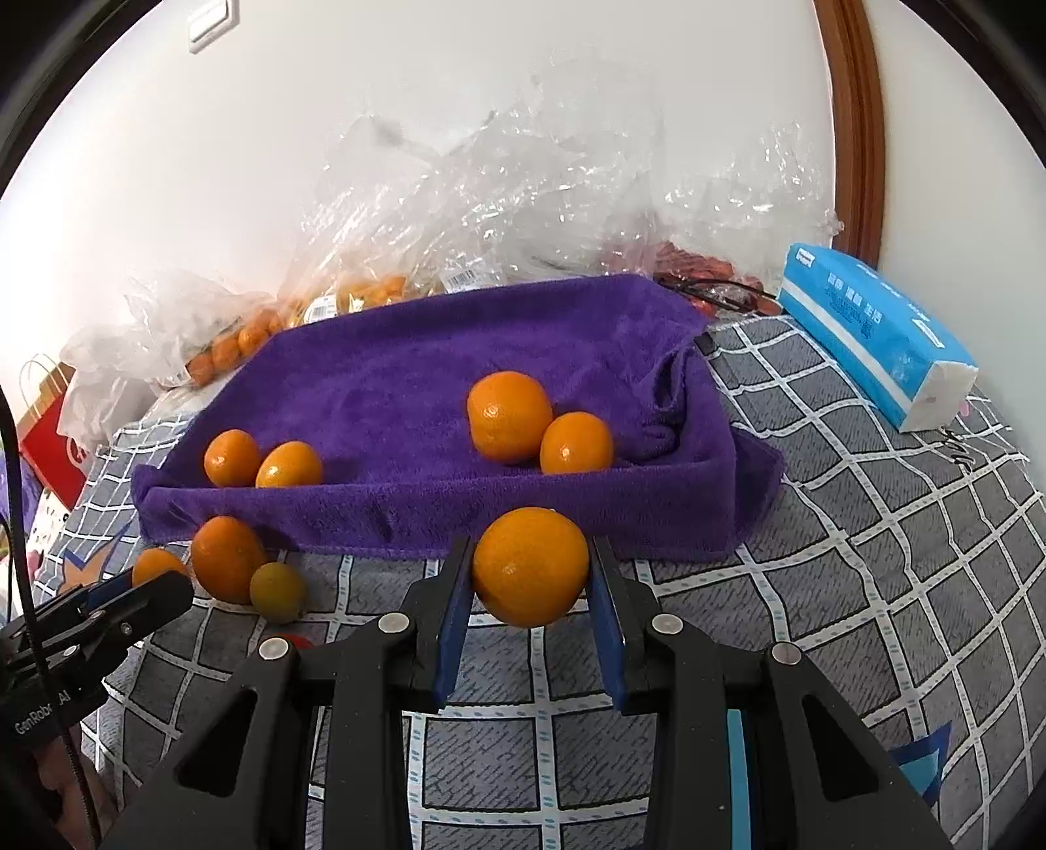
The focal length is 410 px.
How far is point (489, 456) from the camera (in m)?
0.183
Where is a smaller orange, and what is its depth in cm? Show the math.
Location: (579, 441)
Edges: (541, 444), (612, 440)
Size in the image = sqrt((612 - 541)**2 + (444 - 440)**2) = 71 px
Real size ~ 2.9 cm
Distance = focal length * real size / size in the image = 410 * 2.9 / 71 = 16.7 cm
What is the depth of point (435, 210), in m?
0.328
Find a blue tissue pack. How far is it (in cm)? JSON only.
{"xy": [829, 284], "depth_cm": 20.0}
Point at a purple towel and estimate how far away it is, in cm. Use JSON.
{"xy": [372, 388], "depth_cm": 26.8}
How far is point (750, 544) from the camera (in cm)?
14.0
